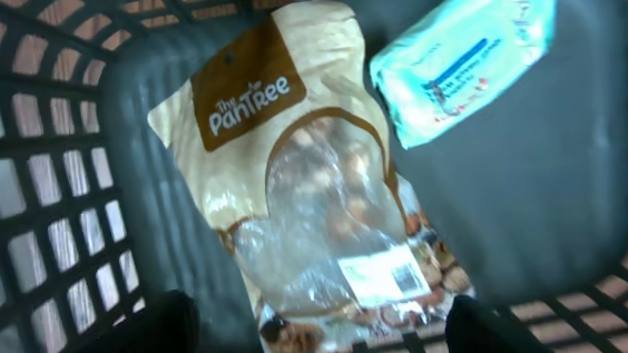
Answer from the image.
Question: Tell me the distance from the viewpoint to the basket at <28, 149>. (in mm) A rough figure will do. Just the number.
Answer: 176

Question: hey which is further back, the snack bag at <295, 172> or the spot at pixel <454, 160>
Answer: spot at pixel <454, 160>

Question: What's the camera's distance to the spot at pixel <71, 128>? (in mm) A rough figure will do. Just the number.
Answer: 206

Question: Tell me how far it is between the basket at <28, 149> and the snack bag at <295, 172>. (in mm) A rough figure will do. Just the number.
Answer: 132

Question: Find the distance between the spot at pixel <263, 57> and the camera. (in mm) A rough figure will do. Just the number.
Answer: 214

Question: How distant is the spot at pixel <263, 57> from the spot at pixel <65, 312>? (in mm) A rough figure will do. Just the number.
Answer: 171

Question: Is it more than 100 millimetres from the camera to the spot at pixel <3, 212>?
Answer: Yes

